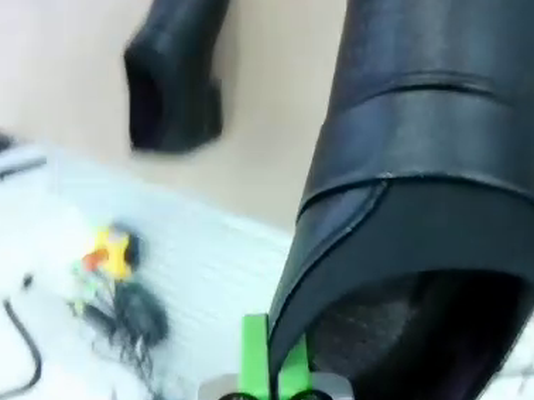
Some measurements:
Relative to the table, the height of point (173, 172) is 0 mm.
